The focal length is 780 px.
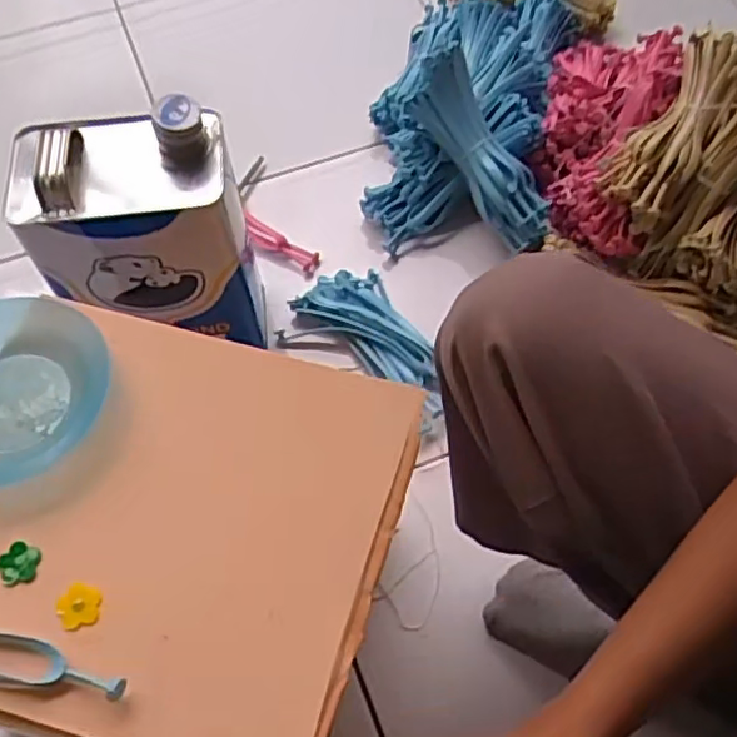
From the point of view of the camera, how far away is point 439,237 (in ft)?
2.721

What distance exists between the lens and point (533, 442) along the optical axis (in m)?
0.412

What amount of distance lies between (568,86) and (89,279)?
517 millimetres

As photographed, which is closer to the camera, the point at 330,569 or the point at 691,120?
the point at 330,569

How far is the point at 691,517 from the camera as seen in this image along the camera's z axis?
41.1 centimetres

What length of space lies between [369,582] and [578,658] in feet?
0.904

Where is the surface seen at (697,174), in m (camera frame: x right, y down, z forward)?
(0.301, -0.177, 0.701)

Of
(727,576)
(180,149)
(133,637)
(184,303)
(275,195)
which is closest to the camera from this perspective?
(727,576)

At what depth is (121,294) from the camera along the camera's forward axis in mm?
656

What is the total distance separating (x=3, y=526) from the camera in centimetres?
45.5

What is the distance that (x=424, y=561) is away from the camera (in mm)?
680

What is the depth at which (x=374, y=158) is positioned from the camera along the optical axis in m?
0.928

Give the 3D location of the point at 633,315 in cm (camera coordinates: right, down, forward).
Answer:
(14.1, -2.8, 40.9)

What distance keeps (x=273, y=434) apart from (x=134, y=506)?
0.093 metres

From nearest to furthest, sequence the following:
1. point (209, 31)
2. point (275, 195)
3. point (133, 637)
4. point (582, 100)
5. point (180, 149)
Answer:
point (133, 637) → point (180, 149) → point (582, 100) → point (275, 195) → point (209, 31)

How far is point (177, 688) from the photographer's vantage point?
42.0 cm

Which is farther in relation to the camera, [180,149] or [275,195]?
[275,195]

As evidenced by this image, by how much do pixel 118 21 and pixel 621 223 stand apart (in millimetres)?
738

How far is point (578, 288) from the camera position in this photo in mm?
415

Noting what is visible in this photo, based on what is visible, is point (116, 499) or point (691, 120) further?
point (691, 120)

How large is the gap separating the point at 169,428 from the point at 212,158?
23.4cm

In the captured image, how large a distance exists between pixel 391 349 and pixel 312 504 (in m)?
0.290

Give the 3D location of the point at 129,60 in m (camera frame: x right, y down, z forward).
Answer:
(-0.334, -0.430, 1.076)
